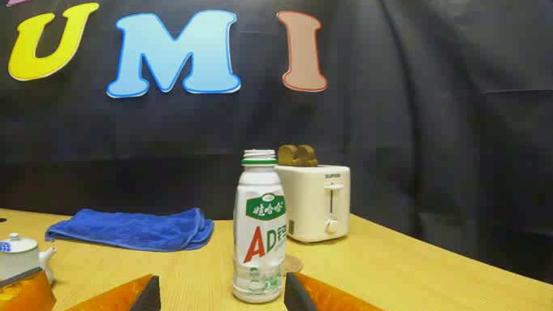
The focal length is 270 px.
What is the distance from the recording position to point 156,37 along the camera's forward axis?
0.59 meters

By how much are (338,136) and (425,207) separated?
1.188ft

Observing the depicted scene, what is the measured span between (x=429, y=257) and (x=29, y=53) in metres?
1.18

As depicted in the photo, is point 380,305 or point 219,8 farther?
point 219,8

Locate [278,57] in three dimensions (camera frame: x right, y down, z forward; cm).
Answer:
(1.6, -32.3, 71.0)

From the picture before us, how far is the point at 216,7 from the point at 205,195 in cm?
63.0

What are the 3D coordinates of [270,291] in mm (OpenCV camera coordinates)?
(1, 182, 270)

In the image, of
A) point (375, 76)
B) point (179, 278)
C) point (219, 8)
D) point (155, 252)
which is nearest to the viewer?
point (179, 278)

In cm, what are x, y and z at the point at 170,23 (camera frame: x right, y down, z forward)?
(-27.8, -43.3, 60.5)

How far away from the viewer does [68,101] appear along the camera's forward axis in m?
0.52

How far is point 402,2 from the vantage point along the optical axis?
2.382ft

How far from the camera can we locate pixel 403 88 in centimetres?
74.7

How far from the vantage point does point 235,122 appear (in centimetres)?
65.9

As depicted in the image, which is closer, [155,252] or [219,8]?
[155,252]

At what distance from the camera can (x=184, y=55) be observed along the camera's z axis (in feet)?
2.00

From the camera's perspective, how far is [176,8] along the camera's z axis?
61.6 centimetres

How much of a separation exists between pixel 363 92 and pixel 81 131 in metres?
0.84

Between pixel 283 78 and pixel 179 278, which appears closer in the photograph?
pixel 179 278

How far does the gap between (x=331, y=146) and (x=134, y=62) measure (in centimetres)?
61.7

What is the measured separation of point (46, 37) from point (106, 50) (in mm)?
263

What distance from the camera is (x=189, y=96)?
0.62m

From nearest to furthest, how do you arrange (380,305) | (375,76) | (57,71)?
(380,305), (57,71), (375,76)

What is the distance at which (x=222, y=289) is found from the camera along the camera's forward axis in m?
0.30
